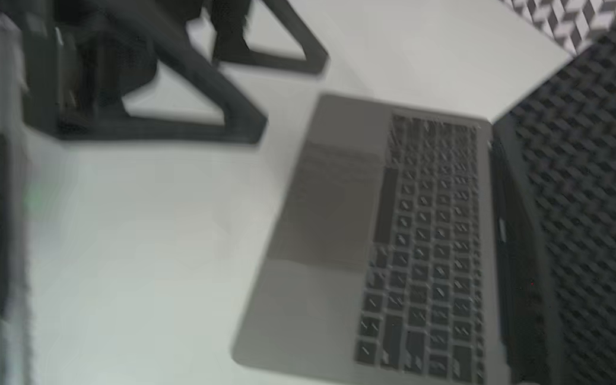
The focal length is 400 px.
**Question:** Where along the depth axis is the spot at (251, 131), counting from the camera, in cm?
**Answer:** Around 18.1 centimetres.

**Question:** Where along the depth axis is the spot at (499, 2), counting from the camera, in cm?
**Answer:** Around 65.6 centimetres.

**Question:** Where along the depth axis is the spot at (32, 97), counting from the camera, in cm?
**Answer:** Around 17.3 centimetres.

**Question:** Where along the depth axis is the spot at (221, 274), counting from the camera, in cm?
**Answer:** Around 35.8 centimetres.

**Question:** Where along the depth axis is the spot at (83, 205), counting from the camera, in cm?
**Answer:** Around 40.4 centimetres.

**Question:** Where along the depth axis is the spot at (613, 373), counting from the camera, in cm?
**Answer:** Around 24.5 centimetres.

